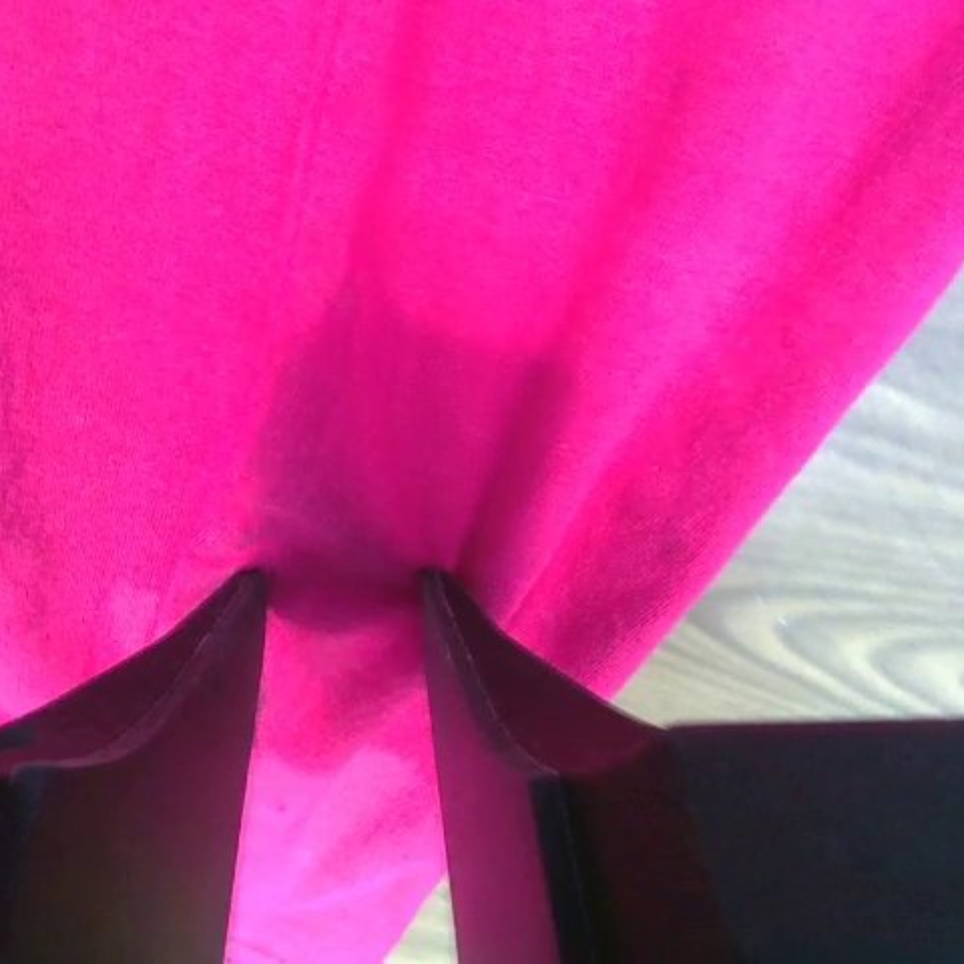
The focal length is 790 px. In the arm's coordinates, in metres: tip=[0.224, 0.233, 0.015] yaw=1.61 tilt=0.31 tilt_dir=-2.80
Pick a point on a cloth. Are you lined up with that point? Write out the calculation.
Cloth: pixel (123, 302)
Spot straight below the gripper: (340, 590)
Offset right in the image ≈ -0.031 m
Offset up in the image ≈ 0.057 m
Image right, in the arm's axes = (cos(yaw), sin(yaw)) = (cos(1.61), sin(1.61)) = (-0.039, 0.999)
Image up, in the arm's axes = (-sin(yaw), cos(yaw)) = (-0.999, -0.039)
Move = offset right * image right + offset up * image up = -0.031 * (-0.039, 0.999) + 0.057 * (-0.999, -0.039) = (-0.056, -0.033) m
Target = tip + move = (0.224, 0.233) + (-0.056, -0.033) = (0.168, 0.200) m
Distance to move = sqrt((-0.056)^2 + (-0.033)^2) = 0.065 m
Lined up (within 0.02 m)? 0.065 >= 0.02, so no
